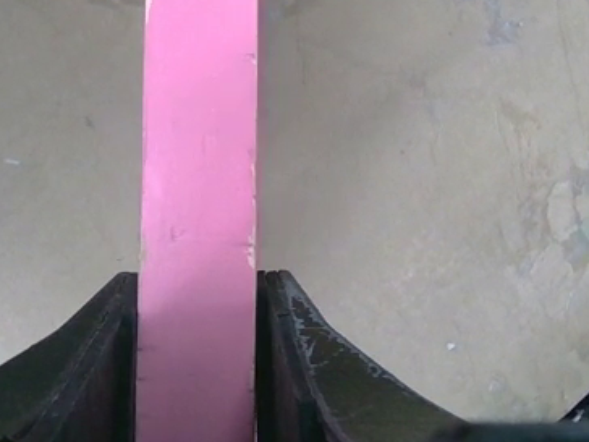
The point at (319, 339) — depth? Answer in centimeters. around 10.4cm
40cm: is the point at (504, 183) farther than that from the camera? yes
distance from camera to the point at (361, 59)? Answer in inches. around 18.9in
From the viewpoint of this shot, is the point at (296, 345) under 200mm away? yes
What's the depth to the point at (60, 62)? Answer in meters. around 0.424m
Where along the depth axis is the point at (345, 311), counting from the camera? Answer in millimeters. around 478mm
